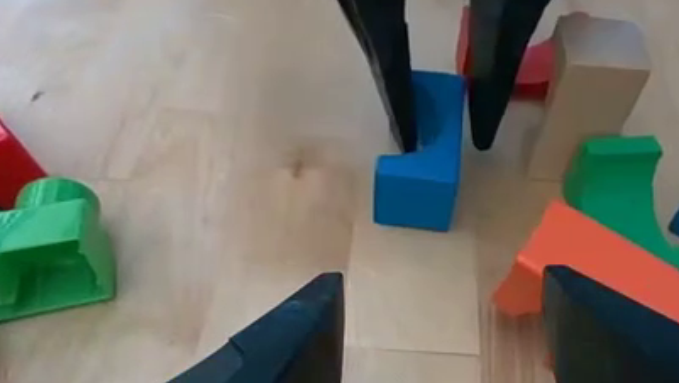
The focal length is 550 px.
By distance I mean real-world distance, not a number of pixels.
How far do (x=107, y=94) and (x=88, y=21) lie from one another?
0.064m

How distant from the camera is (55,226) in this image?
17.8cm

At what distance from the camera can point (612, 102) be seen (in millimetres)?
190

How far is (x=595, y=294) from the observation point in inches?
3.40

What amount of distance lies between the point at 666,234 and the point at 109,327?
0.209m

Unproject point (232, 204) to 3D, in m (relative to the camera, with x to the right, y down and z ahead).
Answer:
(-0.042, 0.005, 0.221)

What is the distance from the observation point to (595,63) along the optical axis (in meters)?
0.181

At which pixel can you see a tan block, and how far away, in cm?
(591,92), 18.8 cm

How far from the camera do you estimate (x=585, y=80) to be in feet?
0.606

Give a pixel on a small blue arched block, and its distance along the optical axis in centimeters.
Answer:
(412, 195), 19.7 centimeters

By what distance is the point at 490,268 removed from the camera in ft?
0.650

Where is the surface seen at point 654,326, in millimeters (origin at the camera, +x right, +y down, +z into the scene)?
(45, 19, 73)

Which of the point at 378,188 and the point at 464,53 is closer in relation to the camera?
the point at 378,188

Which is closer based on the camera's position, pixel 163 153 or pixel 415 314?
pixel 415 314

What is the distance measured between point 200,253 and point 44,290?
2.03 inches

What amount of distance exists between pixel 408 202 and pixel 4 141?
14.4 centimetres

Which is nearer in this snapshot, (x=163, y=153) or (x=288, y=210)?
(x=288, y=210)

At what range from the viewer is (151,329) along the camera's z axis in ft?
0.613

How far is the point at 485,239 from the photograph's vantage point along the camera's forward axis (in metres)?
0.207

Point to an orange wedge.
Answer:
(608, 271)
